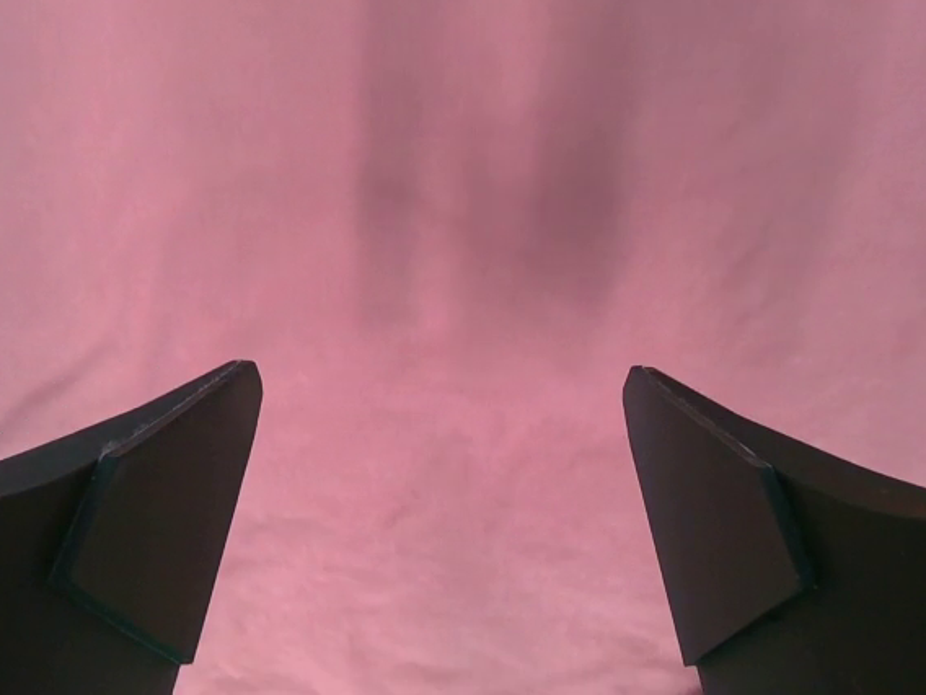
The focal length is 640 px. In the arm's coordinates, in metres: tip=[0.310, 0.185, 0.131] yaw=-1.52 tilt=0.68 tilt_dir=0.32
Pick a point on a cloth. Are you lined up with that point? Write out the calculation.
Cloth: pixel (455, 165)
Where the gripper would land if it went straight down: (500, 289)
Gap right in the picture: about -0.018 m
Gap up in the picture: about 0.048 m
Picture right, in the arm's axes = (cos(yaw), sin(yaw)) = (cos(-1.52), sin(-1.52)) = (0.051, -0.999)
Picture up, in the arm's axes = (-sin(yaw), cos(yaw)) = (0.999, 0.051)
Move = gap right * picture right + gap up * picture up = -0.018 * (0.051, -0.999) + 0.048 * (0.999, 0.051) = (0.047, 0.020) m
Target = tip + move = (0.310, 0.185) + (0.047, 0.020) = (0.357, 0.205) m
Distance to move = sqrt(0.047^2 + 0.020^2) = 0.051 m
Lined up (within 0.02 m)? 0.051 >= 0.02, so no
